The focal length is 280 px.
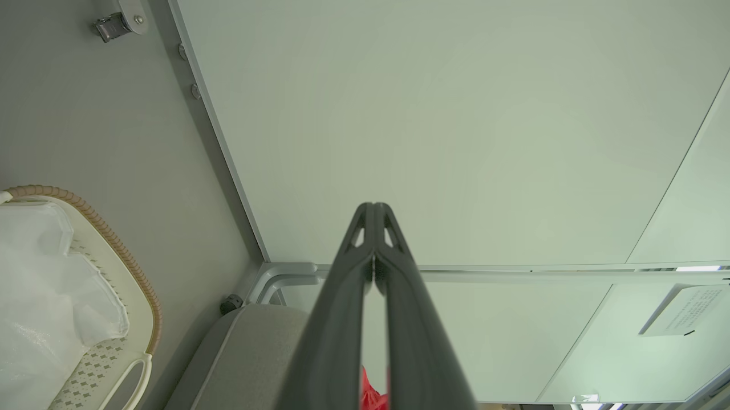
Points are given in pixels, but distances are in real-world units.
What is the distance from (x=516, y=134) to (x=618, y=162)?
0.874 ft

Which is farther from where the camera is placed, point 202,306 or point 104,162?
point 202,306

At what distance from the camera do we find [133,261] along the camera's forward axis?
1.243ft

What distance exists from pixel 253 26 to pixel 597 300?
4.246 feet

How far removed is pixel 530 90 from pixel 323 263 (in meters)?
0.761

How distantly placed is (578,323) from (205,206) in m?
1.326

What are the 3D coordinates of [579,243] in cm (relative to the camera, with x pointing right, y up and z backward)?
(63.1, -14.2, -80.7)

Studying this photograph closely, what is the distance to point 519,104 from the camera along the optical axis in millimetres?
600

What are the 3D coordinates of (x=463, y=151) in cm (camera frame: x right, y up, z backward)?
(23.9, 10.7, -67.8)

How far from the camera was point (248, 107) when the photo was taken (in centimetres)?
65.6

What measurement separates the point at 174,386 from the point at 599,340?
142.9cm

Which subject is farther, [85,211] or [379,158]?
[379,158]

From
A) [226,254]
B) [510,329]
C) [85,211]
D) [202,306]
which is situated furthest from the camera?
[510,329]

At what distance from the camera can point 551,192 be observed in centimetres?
71.6

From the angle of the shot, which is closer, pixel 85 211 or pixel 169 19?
pixel 85 211

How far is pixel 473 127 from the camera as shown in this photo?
64.2 cm

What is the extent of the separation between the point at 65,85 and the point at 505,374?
172.7 cm

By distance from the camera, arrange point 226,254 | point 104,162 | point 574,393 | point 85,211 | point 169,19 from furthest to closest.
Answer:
1. point 574,393
2. point 226,254
3. point 169,19
4. point 104,162
5. point 85,211

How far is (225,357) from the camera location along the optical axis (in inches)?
23.88

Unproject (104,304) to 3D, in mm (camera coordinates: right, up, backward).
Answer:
(-393, -164, -396)

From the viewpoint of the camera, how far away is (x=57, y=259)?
1.128 ft

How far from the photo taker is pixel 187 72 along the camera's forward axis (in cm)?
68.3

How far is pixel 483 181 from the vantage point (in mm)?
719
